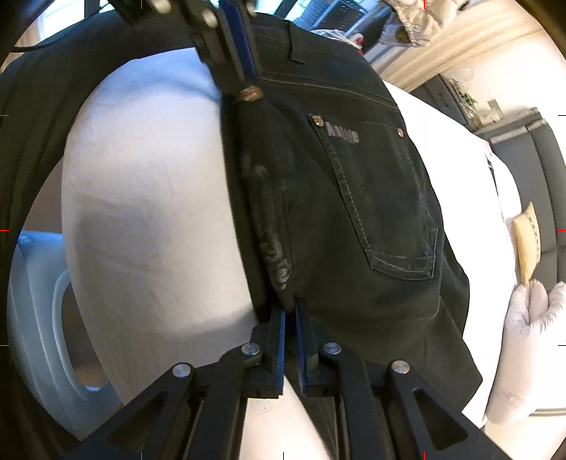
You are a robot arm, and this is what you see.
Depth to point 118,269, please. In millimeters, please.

87 millimeters or so.

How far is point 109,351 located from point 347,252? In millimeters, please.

Best guess: 149 millimeters.

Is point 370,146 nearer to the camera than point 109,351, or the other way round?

Point 109,351 is closest.

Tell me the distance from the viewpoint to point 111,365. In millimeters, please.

Estimated at 73 millimeters.

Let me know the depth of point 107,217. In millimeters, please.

I'd say 88 millimeters.

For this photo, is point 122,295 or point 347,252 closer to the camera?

The nearer one is point 122,295.

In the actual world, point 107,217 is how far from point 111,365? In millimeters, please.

My estimate is 76 millimeters.

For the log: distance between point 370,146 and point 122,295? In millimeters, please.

Roughly 205 millimeters in a straight line.

